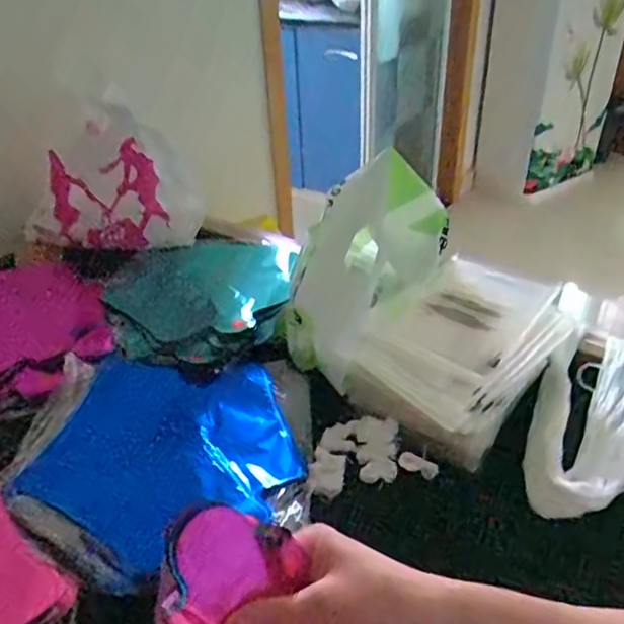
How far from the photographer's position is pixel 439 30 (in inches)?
98.63

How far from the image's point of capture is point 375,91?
93.40 inches

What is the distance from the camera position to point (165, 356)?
636mm

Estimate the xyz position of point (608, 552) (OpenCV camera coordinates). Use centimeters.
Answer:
(24.5, 19.9, 49.4)

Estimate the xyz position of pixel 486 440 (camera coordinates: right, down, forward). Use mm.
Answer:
(150, 110, 514)

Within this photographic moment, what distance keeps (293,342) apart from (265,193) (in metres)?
1.180

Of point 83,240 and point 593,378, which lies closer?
point 593,378

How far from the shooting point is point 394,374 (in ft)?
1.776

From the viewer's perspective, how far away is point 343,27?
2313 millimetres

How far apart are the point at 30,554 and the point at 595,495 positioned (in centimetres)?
43.6

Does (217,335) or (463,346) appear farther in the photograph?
(217,335)

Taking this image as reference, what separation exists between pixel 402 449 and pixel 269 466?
4.70 inches

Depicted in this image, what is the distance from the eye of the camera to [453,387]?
0.530m

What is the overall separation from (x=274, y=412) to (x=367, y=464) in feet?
0.336

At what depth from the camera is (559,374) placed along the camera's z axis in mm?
566

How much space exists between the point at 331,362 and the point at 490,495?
0.184m

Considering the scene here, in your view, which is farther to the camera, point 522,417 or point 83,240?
point 83,240

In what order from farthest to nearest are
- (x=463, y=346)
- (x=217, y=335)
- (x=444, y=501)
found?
(x=217, y=335)
(x=463, y=346)
(x=444, y=501)

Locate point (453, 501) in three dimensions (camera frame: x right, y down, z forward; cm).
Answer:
(12.3, 16.5, 51.9)

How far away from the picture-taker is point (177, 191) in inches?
33.09

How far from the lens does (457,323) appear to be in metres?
0.609

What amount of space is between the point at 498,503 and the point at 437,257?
298mm

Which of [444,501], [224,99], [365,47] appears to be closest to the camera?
[444,501]
